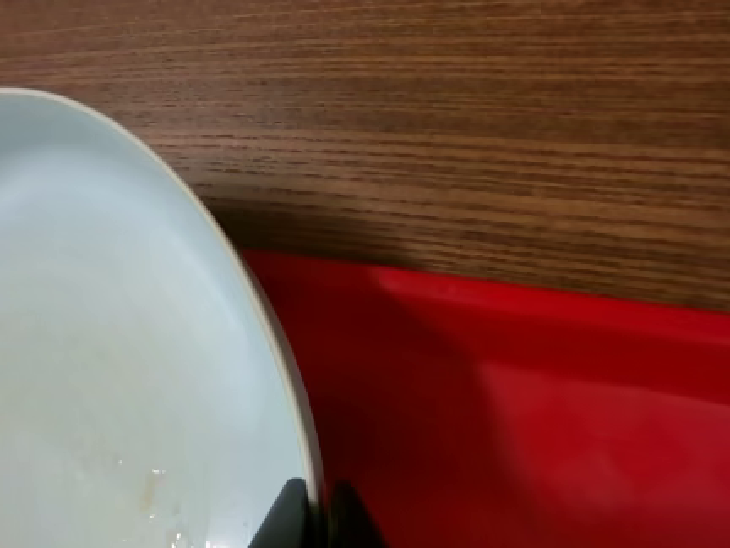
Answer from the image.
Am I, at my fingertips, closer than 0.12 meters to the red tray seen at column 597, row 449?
yep
